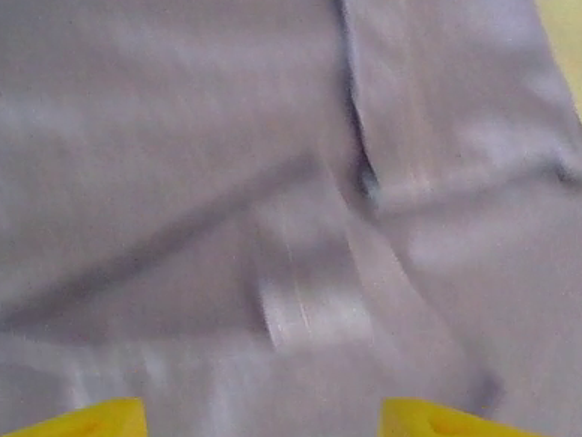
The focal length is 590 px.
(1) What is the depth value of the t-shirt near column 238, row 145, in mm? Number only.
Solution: 161
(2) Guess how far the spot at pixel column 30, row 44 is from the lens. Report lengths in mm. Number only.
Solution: 125
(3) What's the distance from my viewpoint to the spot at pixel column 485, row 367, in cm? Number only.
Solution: 24.8
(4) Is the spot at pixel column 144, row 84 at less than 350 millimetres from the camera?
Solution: yep
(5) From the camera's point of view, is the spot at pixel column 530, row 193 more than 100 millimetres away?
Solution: yep
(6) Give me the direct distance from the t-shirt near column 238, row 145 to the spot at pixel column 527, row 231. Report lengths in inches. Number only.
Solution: 5.9
